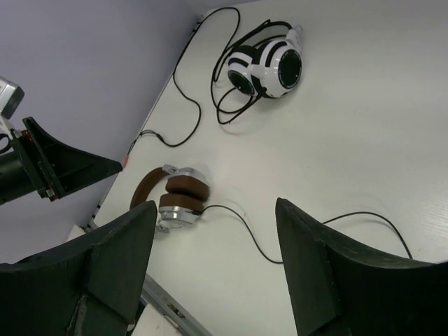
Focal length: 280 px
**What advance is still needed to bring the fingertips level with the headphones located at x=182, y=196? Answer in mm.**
Something like 197 millimetres.

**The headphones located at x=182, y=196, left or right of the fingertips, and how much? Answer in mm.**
About 70 millimetres left, I think.

